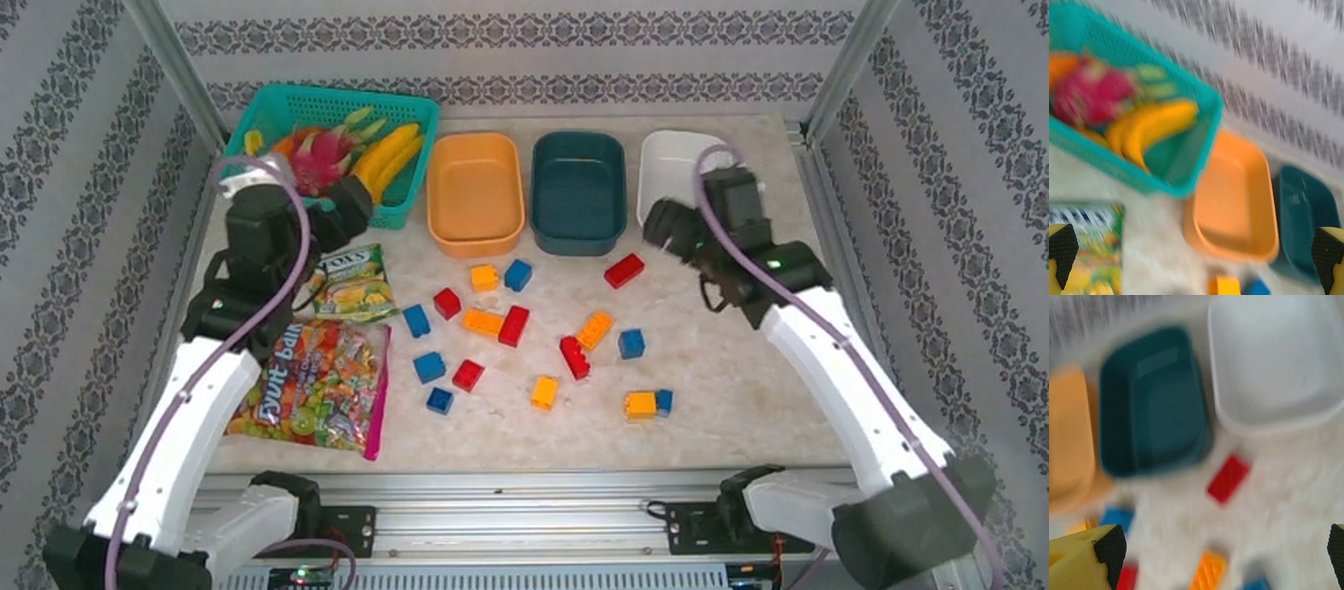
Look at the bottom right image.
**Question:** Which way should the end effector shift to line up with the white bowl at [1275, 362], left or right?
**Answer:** right

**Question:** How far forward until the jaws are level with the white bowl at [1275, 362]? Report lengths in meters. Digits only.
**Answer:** 0.321

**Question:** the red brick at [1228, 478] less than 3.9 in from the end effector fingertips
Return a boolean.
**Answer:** false

